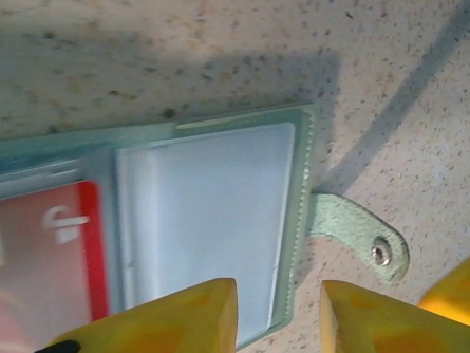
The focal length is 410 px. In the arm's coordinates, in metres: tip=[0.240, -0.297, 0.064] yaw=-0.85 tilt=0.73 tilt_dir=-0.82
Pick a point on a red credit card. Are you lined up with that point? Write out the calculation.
Red credit card: pixel (20, 267)
Where the gripper would land if it went straight down: (175, 212)
Offset right in the picture ≈ -0.042 m
Offset up in the picture ≈ 0.006 m (measured parallel to the ground, though from here the point appears below the landing spot)
Picture right, in the arm's axes = (cos(yaw), sin(yaw)) = (cos(-0.85), sin(-0.85)) = (0.660, -0.751)
Picture up, in the arm's axes = (-sin(yaw), cos(yaw)) = (0.751, 0.660)
Move = offset right * picture right + offset up * picture up = -0.042 * (0.660, -0.751) + 0.006 * (0.751, 0.660) = (-0.023, 0.036) m
Target = tip + move = (0.240, -0.297) + (-0.023, 0.036) = (0.217, -0.261) m
Distance to move = sqrt((-0.023)^2 + 0.036^2) = 0.043 m
Lined up (within 0.02 m)? 0.043 >= 0.02, so no
